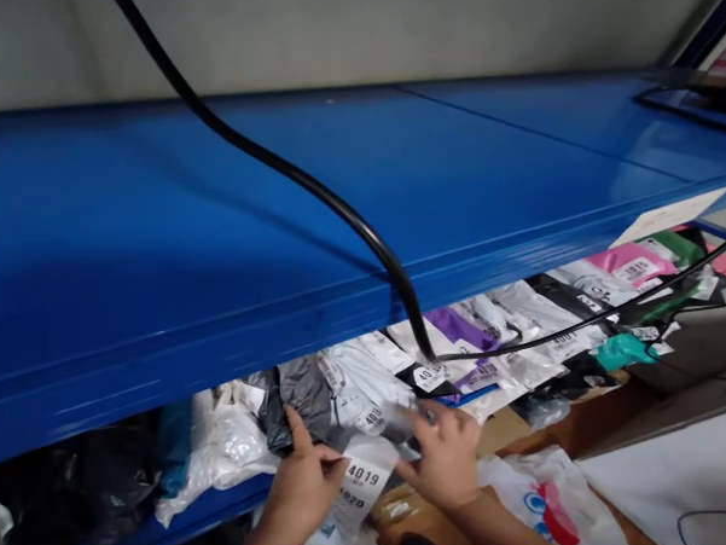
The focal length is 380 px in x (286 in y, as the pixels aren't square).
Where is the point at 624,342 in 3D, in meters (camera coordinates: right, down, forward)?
(0.609, 0.221, 0.966)

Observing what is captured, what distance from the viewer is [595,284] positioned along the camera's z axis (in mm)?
713

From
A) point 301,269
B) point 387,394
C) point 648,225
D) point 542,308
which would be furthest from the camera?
point 542,308

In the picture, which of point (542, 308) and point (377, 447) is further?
point (542, 308)

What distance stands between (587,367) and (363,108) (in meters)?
0.84

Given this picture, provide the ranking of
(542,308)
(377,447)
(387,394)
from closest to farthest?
1. (377,447)
2. (387,394)
3. (542,308)

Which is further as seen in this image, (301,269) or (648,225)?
(648,225)

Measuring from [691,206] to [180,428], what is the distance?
1.862 feet

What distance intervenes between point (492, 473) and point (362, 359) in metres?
1.14

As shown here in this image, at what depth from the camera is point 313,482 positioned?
36.6 centimetres

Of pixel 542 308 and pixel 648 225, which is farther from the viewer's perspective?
pixel 542 308

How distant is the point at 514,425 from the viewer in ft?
3.54

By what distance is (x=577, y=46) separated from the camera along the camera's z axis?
0.70 metres

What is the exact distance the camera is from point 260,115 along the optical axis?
374 mm

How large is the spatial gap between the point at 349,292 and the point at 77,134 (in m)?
0.32

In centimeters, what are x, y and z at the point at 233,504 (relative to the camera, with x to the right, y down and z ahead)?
(-16.4, 38.7, 45.1)

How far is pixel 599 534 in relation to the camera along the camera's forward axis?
1.27m

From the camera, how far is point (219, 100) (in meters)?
0.41

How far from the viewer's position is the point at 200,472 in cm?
40.8

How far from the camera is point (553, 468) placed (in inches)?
53.93

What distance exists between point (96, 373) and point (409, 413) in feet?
1.39

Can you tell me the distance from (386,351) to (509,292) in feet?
0.85

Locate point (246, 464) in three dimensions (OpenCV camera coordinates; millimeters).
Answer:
(-138, 298, 425)
